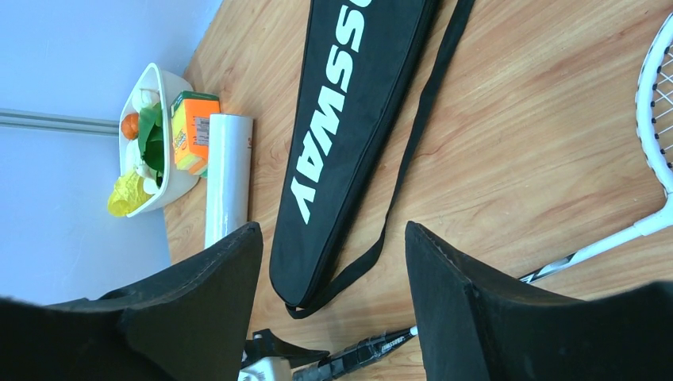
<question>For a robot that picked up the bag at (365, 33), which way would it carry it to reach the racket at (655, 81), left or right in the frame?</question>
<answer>right</answer>
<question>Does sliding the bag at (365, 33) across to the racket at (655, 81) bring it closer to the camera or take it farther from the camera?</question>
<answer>closer</answer>
